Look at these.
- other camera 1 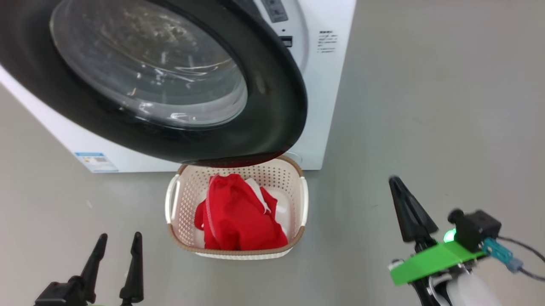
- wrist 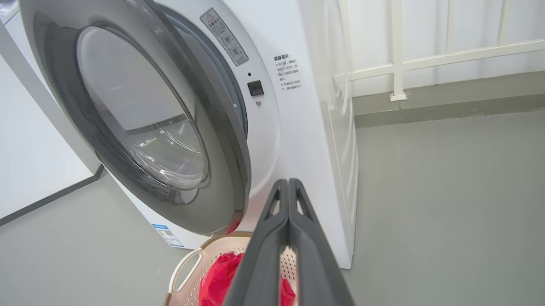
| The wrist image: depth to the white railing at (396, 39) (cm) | 104.4 |
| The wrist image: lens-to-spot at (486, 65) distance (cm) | 102.2 |
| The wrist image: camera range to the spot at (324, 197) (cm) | 41.4 |
